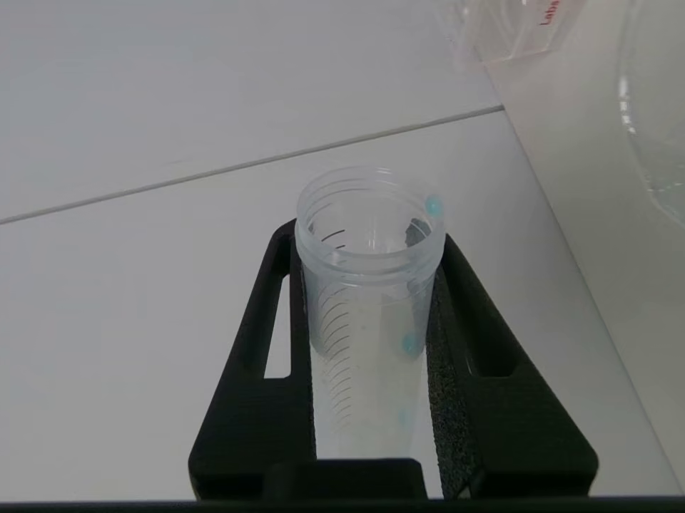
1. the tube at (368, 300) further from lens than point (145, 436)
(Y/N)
N.
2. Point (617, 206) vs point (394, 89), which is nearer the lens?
Point (617, 206).
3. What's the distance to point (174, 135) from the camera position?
Approx. 0.405 m.
